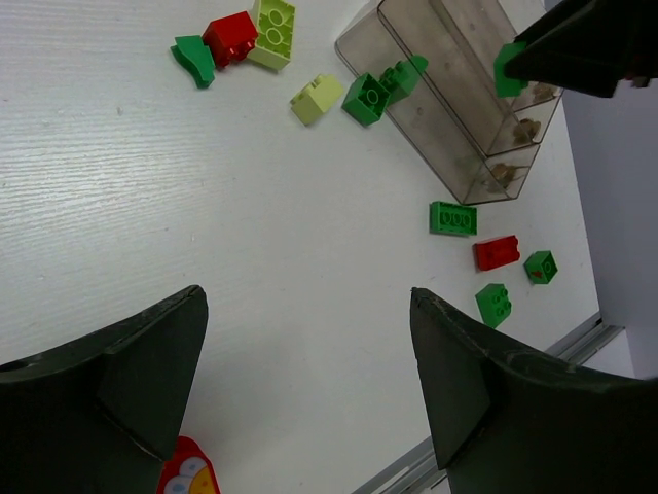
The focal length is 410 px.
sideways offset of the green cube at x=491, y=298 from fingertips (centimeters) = right 20
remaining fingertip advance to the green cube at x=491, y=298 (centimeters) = 16
